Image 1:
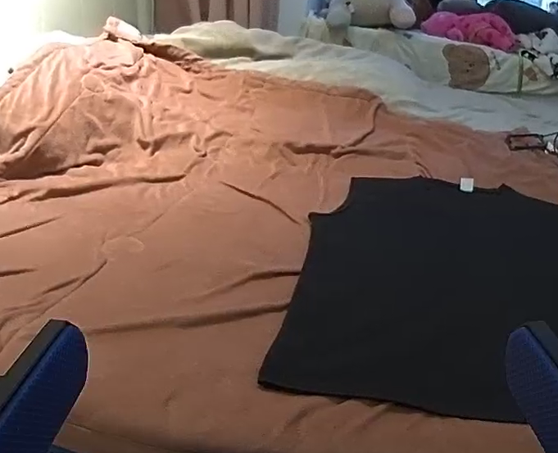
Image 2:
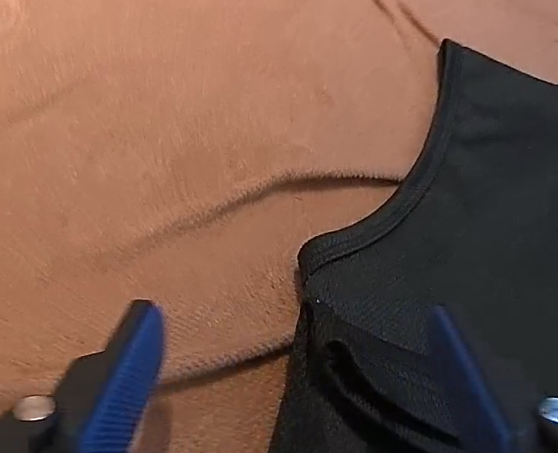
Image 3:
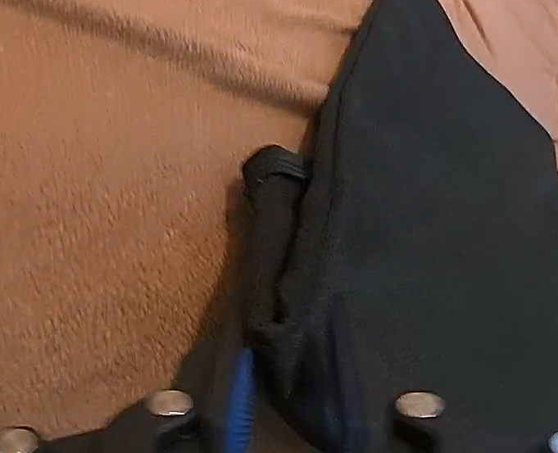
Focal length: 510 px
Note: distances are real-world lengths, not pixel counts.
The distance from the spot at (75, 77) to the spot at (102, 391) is 9 cm.
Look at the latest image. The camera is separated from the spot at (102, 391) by 12 cm.
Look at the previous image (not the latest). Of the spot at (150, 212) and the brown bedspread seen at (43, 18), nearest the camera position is the spot at (150, 212).
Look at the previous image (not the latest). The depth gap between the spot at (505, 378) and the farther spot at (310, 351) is 9 cm.
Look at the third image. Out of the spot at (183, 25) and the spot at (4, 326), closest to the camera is the spot at (4, 326).
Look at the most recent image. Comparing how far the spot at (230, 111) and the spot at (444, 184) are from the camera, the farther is the spot at (444, 184).
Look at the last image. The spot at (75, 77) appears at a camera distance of 13 cm.
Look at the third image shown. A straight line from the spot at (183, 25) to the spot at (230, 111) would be 4 cm long.
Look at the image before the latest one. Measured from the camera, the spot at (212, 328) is 17 cm away.
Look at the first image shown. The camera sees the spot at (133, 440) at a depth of 36 cm.
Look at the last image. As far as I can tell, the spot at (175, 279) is 14 cm from the camera.
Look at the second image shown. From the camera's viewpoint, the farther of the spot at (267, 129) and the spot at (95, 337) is the spot at (267, 129).
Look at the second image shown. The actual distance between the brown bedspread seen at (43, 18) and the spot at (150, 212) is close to 12 cm.
